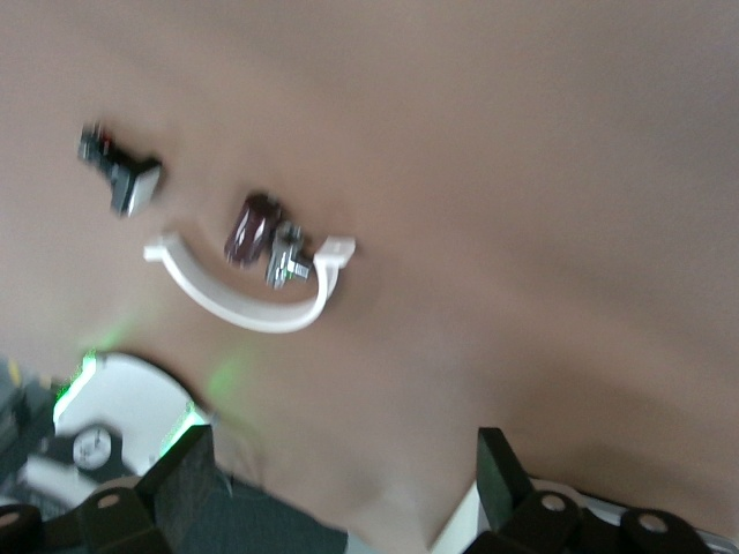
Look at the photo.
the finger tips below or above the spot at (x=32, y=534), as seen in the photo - above
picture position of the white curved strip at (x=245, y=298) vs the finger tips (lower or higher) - higher
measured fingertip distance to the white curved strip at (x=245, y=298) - 0.297 m
